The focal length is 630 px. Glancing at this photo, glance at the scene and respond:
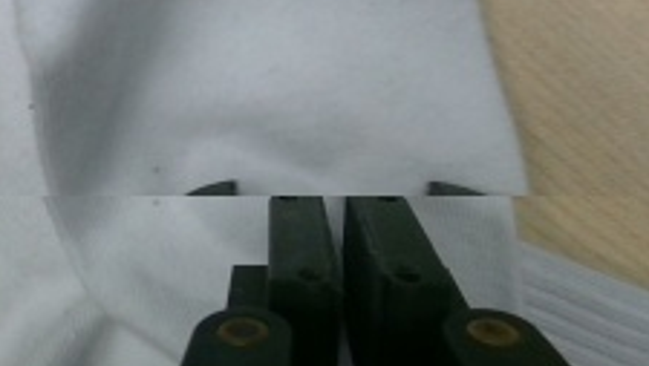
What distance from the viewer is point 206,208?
103mm

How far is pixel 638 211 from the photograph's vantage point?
0.113 metres

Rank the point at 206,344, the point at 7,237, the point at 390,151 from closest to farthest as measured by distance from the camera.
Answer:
1. the point at 206,344
2. the point at 390,151
3. the point at 7,237

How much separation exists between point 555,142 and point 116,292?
0.263 feet

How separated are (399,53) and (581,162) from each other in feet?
0.123

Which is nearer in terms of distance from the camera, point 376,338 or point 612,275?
point 376,338

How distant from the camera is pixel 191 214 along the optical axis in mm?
103

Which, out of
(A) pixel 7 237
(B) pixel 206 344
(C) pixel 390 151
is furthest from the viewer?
(A) pixel 7 237

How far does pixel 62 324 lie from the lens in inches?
4.09

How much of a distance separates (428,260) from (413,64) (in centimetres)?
4.9

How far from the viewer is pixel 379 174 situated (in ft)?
0.322

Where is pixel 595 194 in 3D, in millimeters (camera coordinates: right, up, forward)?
(47, -2, 114)

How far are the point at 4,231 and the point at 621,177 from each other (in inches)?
4.69

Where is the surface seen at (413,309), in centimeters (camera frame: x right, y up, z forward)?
(1.0, -1.5, 7.5)

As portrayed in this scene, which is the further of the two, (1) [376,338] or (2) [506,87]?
(2) [506,87]

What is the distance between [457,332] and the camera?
0.233 feet

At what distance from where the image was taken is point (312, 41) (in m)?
0.118

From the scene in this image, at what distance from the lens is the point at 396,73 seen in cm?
11.7

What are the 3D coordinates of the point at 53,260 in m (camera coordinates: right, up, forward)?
(-0.048, -0.014, 0.106)

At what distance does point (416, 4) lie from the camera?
116 millimetres

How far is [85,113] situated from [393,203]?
5.5 centimetres

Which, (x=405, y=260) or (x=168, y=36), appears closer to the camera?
(x=405, y=260)
